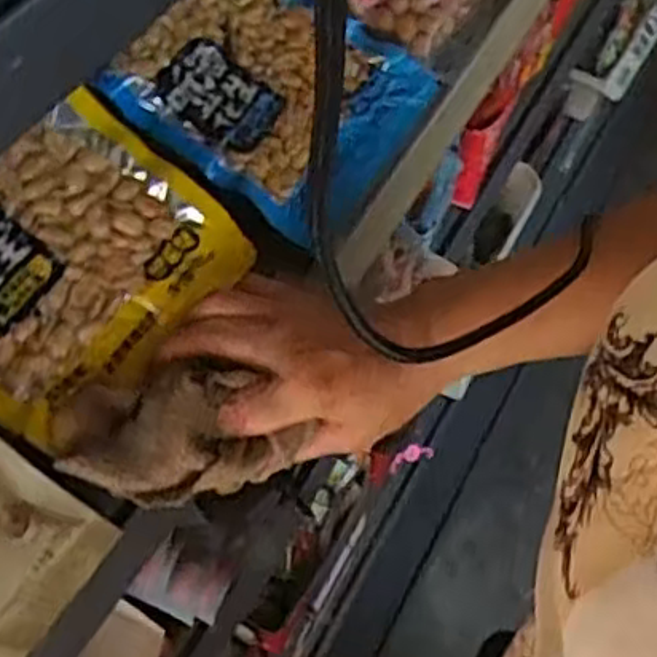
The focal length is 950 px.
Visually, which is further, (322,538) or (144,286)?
(322,538)

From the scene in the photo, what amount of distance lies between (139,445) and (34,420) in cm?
5.4

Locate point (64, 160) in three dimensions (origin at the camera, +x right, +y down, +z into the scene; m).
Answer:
(-0.137, -0.088, 0.502)

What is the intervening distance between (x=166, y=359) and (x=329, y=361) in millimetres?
83

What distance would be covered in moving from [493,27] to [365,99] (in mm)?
118

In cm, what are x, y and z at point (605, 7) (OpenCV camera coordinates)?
(37.5, -43.6, 124.1)

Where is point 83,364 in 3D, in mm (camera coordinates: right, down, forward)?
(-121, 17, 486)

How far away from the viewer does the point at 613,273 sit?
1.430 ft

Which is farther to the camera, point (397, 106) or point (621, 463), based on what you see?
point (397, 106)

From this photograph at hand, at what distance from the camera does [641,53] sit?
4.201 ft

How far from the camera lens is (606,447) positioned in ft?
0.90

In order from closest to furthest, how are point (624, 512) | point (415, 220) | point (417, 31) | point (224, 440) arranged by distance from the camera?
point (624, 512) → point (224, 440) → point (417, 31) → point (415, 220)

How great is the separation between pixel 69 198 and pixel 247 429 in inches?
6.16

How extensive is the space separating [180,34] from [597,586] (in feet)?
1.37

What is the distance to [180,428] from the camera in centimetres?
44.5

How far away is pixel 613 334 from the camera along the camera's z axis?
11.68 inches

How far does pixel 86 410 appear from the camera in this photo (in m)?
0.46

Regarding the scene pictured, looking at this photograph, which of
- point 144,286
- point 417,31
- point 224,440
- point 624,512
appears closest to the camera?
point 624,512

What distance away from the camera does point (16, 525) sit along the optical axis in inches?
17.23

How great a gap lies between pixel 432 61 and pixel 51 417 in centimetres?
32.3

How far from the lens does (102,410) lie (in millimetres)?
461

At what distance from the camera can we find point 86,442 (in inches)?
17.74

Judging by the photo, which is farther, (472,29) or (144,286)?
(472,29)
